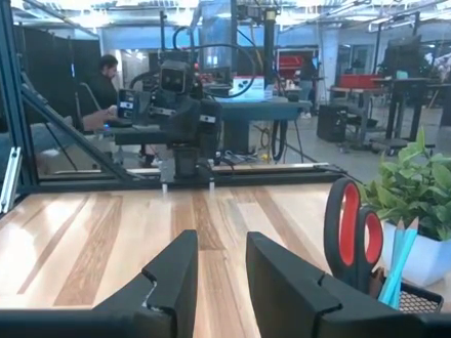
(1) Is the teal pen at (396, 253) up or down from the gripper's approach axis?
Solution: down
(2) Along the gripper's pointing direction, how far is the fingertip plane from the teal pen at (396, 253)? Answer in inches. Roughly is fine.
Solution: about 5 inches
